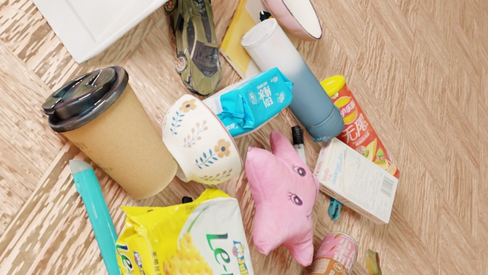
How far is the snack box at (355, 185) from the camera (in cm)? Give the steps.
Edges: (317, 157), (393, 205)
True size across the line of sight ≈ 14.8 cm
Apparent size = √((393 - 317)² + (205 - 157)²) = 90 px
Focal length ≈ 600 px
Distance = focal length · true size / apparent size = 600 · 14.8 / 90 = 98.7 cm
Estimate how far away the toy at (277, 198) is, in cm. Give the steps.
Edges: (280, 131), (294, 259)
True size across the line of sight ≈ 17.5 cm
Apparent size = √((294 - 280)² + (259 - 131)²) = 129 px
Distance = focal length · true size / apparent size = 600 · 17.5 / 129 = 81.4 cm
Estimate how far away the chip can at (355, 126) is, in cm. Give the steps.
Edges: (334, 75), (395, 177)
True size across the line of sight ≈ 20.9 cm
Apparent size = √((395 - 334)² + (177 - 75)²) = 119 px
Distance = focal length · true size / apparent size = 600 · 20.9 / 119 = 105.4 cm
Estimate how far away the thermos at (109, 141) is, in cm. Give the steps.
Edges: (79, 76), (146, 199)
True size across the line of sight ≈ 14.5 cm
Apparent size = √((146 - 79)² + (199 - 76)²) = 140 px
Distance = focal length · true size / apparent size = 600 · 14.5 / 140 = 62.1 cm
